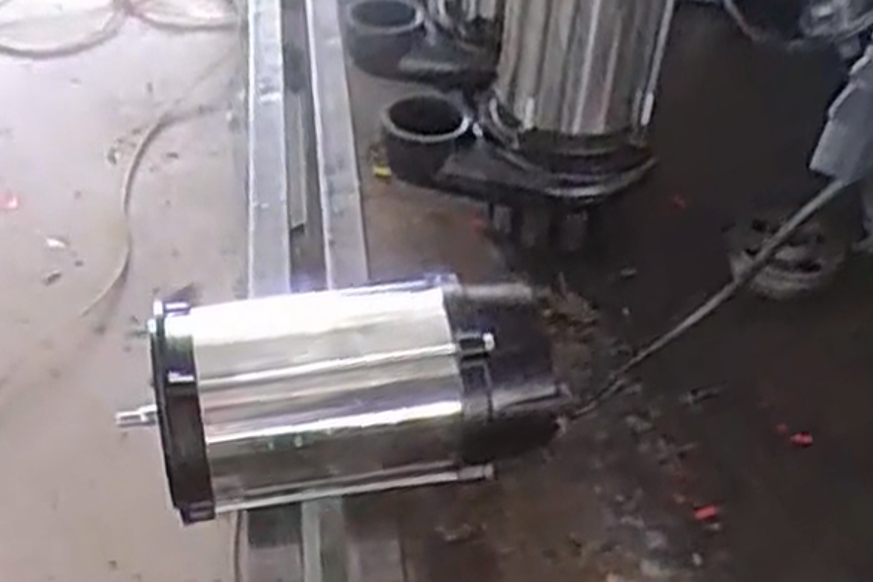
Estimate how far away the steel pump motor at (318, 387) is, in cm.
76.5
